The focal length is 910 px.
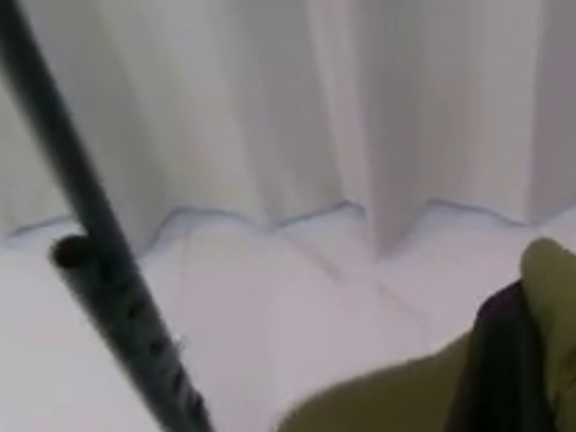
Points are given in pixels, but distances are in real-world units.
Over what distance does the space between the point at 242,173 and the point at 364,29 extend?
345 millimetres

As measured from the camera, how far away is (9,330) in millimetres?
1444

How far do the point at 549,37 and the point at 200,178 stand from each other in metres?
0.581

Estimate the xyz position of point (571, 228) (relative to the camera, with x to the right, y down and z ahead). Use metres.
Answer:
(0.460, 0.017, 1.403)

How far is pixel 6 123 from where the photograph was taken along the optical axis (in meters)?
1.367

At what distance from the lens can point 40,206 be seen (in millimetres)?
1510

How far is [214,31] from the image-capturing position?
3.915 feet

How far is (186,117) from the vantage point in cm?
135.6

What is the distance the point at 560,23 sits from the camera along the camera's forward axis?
113.9 centimetres

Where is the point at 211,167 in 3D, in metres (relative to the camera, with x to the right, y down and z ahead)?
(-0.105, -0.069, 1.419)

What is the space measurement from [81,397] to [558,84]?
2.661 ft

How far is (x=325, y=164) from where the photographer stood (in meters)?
1.410

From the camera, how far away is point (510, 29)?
1163mm

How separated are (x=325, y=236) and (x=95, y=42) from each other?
0.451 m

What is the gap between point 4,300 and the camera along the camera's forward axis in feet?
4.863

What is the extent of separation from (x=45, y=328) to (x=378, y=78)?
2.092 feet

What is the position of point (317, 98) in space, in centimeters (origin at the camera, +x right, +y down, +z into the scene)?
(4.9, -16.4, 131.4)

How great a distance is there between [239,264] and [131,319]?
0.861m
